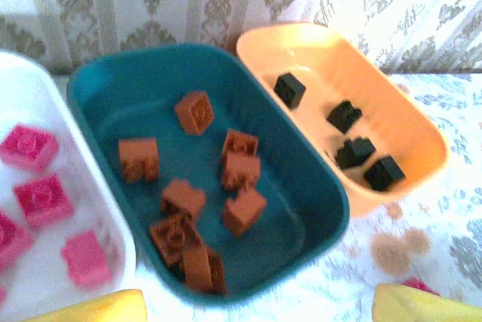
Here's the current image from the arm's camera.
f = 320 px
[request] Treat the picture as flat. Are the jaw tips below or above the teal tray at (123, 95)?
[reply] Below.
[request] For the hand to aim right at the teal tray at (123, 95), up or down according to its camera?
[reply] Up.
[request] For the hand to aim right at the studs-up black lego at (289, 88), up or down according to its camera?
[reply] Up.
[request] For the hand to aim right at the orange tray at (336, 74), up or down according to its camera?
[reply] Up.
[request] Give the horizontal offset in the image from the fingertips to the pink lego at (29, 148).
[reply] 0.190 meters to the left.
